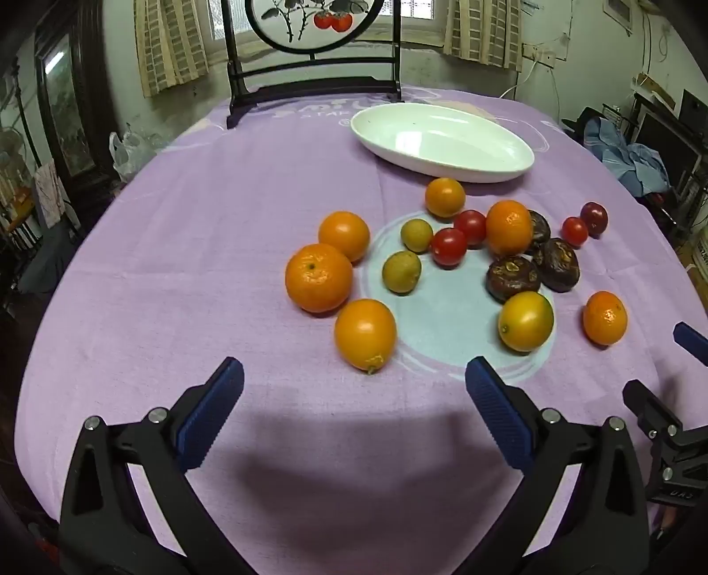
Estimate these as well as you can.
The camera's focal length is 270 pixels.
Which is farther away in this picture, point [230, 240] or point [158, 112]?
Point [158, 112].
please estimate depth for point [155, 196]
Roughly 11.2 inches.
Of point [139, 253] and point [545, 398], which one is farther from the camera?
Point [139, 253].
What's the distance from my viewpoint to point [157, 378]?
Roughly 5.7 inches.
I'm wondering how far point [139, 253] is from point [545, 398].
Roughly 14.7 inches.
